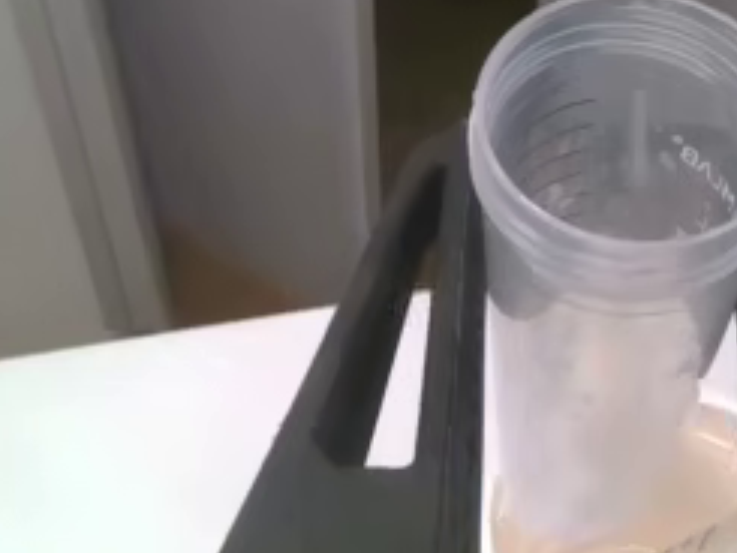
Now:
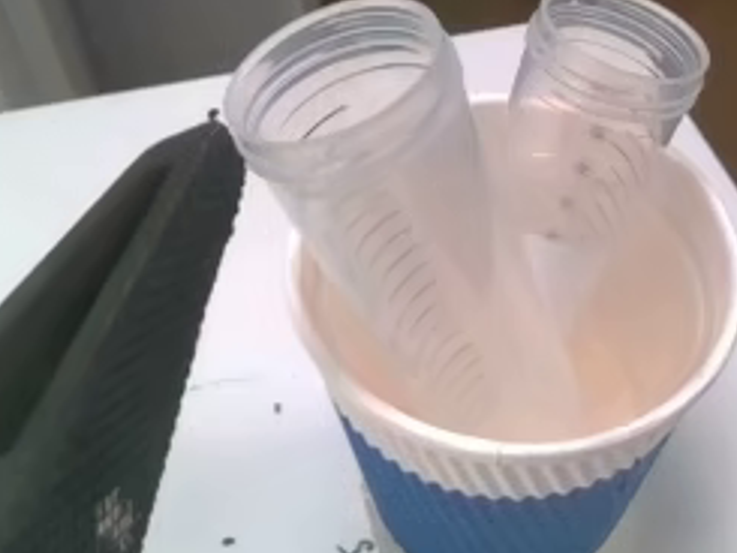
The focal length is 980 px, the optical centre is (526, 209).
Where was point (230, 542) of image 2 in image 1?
out of view
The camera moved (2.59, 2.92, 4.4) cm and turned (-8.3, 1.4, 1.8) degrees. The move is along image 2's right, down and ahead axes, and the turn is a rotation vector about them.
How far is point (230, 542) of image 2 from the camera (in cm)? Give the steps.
Same point in image 1: out of view, so can't triangulate
Estimated depth ≈ 22.0 cm
